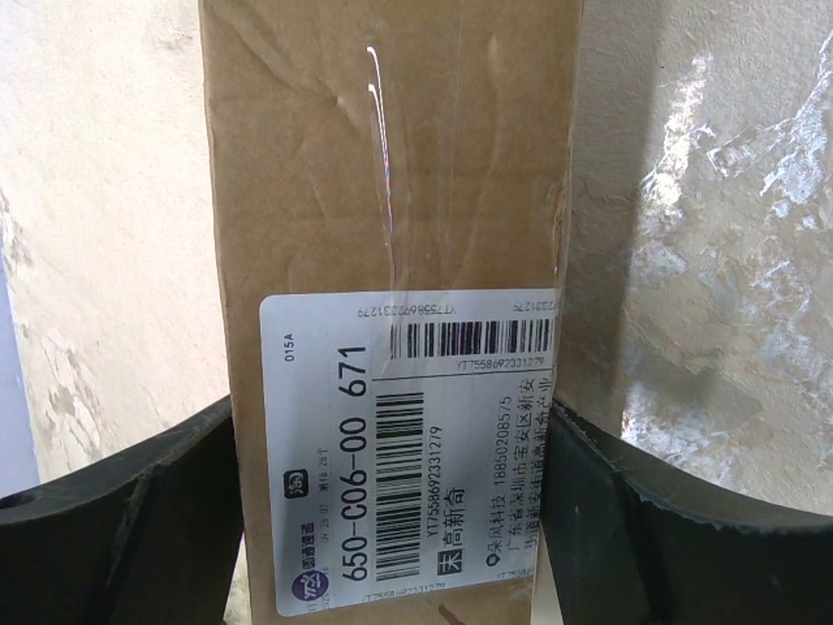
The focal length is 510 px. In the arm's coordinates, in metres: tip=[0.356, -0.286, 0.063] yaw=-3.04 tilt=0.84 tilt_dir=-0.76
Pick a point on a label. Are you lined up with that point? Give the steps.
Label: at (409, 396)
Spot straight below the gripper: (478, 359)
Error right in the image: about 0.024 m (measured in the arm's xy plane; from this camera angle, the point appears left of the landing spot)
Error up in the image: about 0.016 m (measured in the arm's xy plane; from this camera angle, the point appears below the landing spot)
Image right, in the arm's axes = (cos(yaw), sin(yaw)) = (cos(-3.04), sin(-3.04)) = (-0.995, -0.101)
Image up, in the arm's axes = (-sin(yaw), cos(yaw)) = (0.101, -0.995)
Move = error right * image right + error up * image up = 0.024 * (-0.995, -0.101) + 0.016 * (0.101, -0.995) = (-0.022, -0.018) m
Goal = tip + move = (0.356, -0.286) + (-0.022, -0.018) = (0.334, -0.304) m
Length of the move = sqrt((-0.022)^2 + (-0.018)^2) = 0.028 m
Lined up (within 0.02 m)? 0.028 >= 0.02, so no
